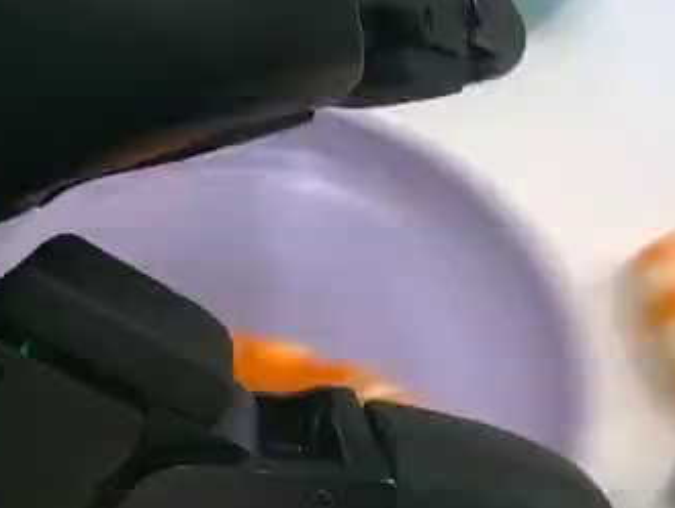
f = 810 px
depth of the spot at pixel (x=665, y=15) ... 0.43 m.
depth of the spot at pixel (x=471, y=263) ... 0.29 m.
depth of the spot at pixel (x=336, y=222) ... 0.30 m.
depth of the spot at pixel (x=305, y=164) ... 0.31 m.
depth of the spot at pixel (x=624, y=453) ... 0.26 m.
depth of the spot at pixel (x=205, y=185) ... 0.30 m.
